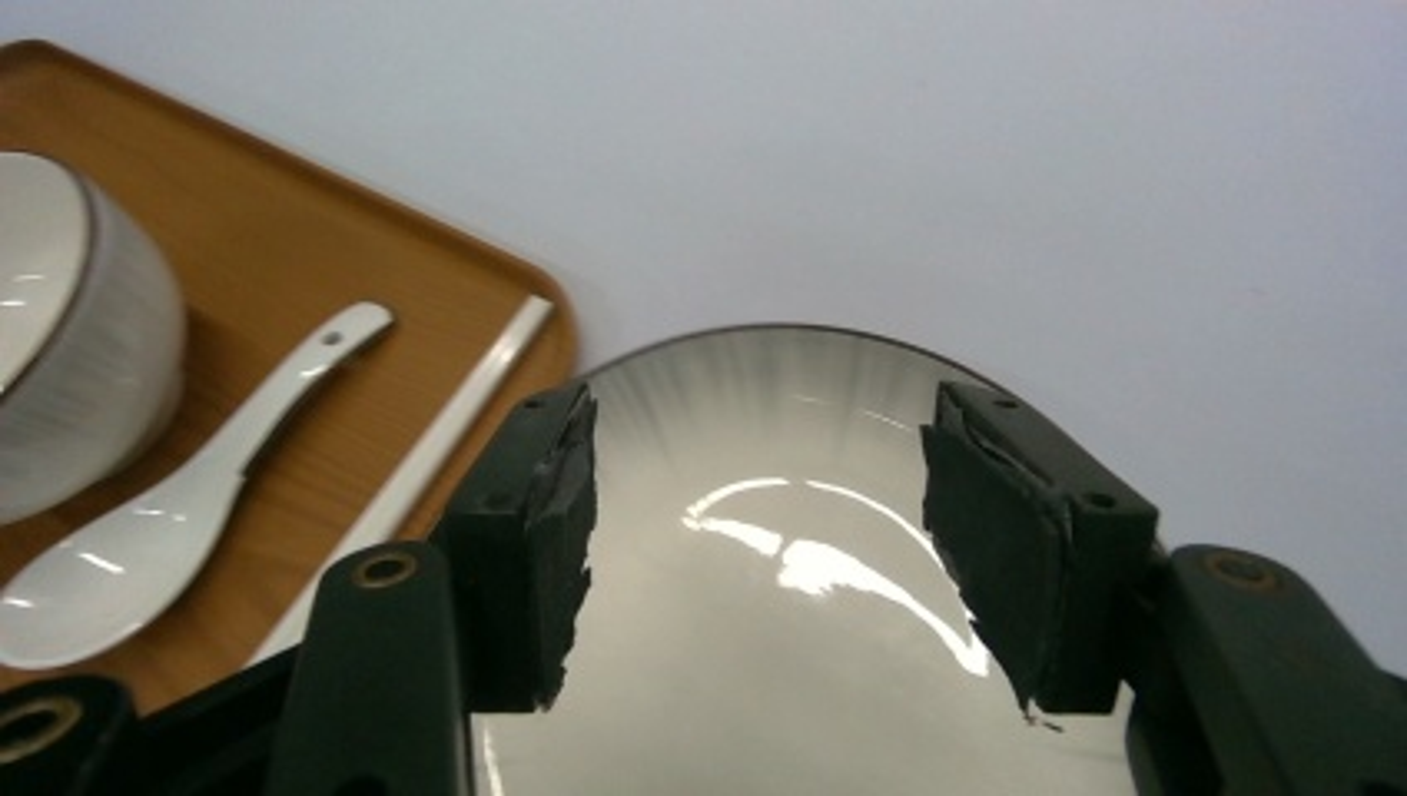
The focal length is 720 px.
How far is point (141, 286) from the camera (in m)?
0.20
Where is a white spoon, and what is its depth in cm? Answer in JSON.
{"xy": [114, 572], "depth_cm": 20.3}
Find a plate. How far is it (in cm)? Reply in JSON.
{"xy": [784, 671], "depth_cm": 17.9}
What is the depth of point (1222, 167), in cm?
22.7
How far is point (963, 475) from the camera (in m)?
0.09
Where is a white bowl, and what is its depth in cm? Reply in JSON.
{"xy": [91, 293], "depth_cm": 18.7}
